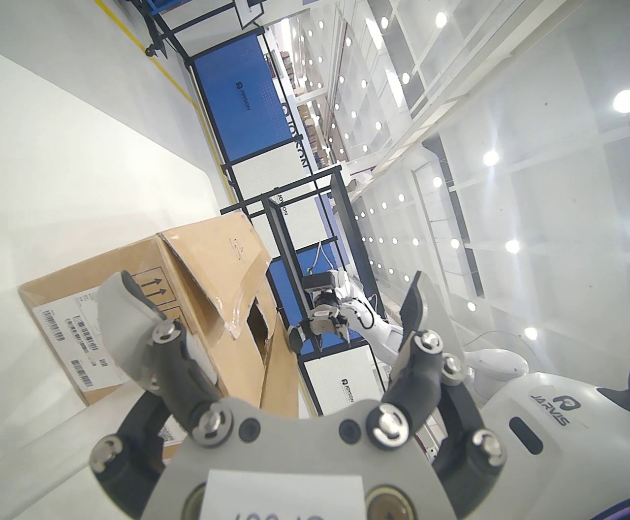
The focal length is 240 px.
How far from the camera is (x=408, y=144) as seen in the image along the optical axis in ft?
15.503

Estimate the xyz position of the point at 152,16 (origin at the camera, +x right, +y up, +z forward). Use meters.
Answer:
(-1.481, 2.462, 2.099)

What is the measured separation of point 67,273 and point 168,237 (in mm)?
98

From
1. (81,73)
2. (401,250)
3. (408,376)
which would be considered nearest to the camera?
(408,376)

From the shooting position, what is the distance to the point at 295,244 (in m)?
3.285

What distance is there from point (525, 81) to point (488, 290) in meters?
3.440

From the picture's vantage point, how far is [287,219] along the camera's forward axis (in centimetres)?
323.0

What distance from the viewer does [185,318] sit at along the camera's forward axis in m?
0.200

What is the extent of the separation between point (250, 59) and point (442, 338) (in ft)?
13.105

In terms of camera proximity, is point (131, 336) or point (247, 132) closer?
point (131, 336)

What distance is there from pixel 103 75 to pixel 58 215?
72.62 inches

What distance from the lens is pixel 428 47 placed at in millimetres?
3683

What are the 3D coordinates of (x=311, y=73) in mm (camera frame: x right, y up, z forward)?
(244, 4332, 5177)

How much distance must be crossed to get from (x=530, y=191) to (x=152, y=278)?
4994 millimetres

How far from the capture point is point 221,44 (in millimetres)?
2916

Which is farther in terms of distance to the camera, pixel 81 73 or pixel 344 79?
pixel 344 79

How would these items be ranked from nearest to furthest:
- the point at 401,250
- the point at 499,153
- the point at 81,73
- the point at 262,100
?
the point at 81,73
the point at 262,100
the point at 499,153
the point at 401,250

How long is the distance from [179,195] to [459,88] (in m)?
4.963

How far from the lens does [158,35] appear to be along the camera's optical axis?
208.8cm

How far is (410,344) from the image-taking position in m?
0.080

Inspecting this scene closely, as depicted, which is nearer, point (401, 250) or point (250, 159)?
point (250, 159)

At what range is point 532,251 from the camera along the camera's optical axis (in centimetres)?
357.2

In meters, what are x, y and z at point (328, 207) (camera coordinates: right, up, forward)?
(0.365, 0.774, 3.192)
